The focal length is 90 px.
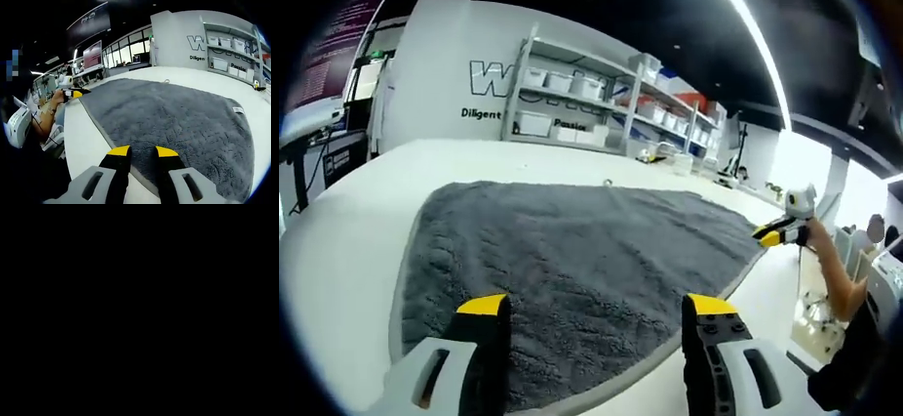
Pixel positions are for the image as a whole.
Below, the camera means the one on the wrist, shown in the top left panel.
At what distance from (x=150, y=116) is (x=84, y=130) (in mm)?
157

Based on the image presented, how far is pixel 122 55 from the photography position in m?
4.699

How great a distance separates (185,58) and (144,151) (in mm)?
2860

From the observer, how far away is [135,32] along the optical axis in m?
3.301

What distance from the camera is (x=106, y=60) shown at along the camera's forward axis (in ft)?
19.420

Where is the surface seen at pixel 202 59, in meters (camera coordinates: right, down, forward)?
(1.731, -1.310, 1.823)

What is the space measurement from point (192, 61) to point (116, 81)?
100.23 inches

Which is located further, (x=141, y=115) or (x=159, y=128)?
(x=141, y=115)

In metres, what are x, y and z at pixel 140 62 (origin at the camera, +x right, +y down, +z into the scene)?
(-0.004, -1.338, 2.552)

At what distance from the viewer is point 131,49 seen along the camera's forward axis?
4.081 meters

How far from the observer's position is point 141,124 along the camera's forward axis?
17.2 centimetres

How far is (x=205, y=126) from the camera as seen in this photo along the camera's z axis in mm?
134

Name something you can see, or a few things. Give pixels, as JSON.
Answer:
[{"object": "small white label", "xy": [238, 110]}]

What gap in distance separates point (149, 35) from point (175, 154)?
4330 mm

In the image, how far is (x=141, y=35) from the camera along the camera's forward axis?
3.272 m

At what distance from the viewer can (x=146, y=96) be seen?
28.0 centimetres

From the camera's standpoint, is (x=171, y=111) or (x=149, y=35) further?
(x=149, y=35)

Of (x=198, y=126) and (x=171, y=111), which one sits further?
(x=171, y=111)
